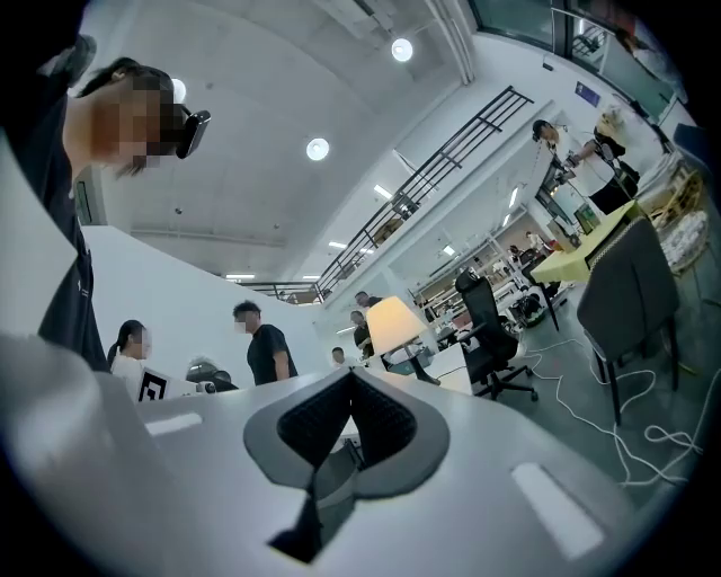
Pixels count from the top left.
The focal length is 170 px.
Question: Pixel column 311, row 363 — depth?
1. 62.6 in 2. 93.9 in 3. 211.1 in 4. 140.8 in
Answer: 2.

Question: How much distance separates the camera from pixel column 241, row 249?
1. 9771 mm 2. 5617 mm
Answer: 2.

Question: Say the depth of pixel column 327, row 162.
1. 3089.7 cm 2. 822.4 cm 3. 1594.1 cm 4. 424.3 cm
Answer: 4.

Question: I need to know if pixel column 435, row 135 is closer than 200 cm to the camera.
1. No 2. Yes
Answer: 1.

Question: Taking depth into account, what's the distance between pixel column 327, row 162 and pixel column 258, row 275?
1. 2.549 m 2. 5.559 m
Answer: 2.

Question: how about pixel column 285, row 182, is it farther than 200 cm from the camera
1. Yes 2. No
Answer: 1.

